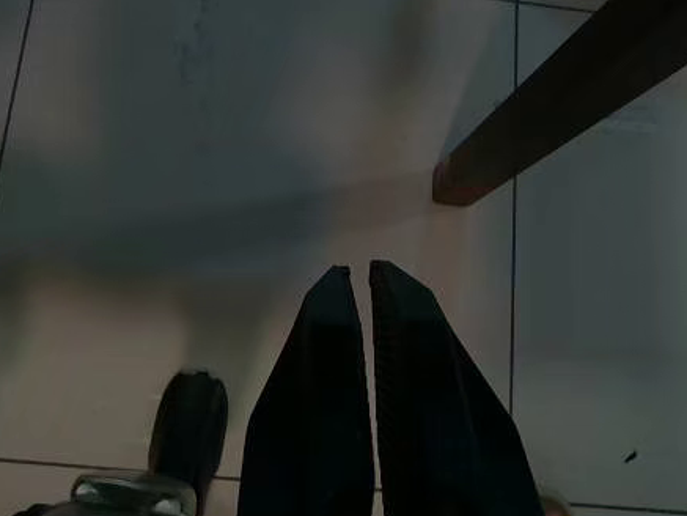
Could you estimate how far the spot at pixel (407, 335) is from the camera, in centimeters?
Roughly 8.7cm
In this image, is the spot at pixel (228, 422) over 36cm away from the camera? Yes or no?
Yes
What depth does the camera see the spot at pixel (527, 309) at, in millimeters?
Roughly 707mm
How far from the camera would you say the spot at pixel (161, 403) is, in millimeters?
Roughly 624mm
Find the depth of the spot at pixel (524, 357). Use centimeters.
Roughly 70.0cm
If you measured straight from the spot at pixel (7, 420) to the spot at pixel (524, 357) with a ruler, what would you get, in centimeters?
Roughly 52.7cm
